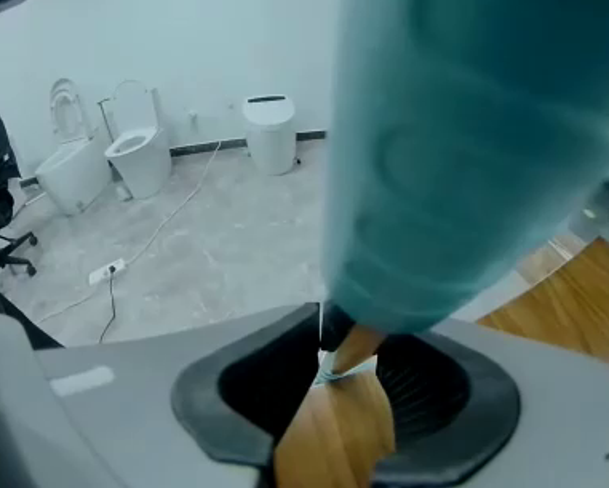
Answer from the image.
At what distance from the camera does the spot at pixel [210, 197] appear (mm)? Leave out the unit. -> 1669
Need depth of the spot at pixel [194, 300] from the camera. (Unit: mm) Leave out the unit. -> 1119
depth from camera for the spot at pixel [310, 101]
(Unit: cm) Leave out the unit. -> 198.1
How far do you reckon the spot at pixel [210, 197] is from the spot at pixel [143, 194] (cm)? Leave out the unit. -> 56.8
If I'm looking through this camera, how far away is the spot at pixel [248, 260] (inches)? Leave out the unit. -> 49.8
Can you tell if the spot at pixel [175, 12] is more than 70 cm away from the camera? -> yes
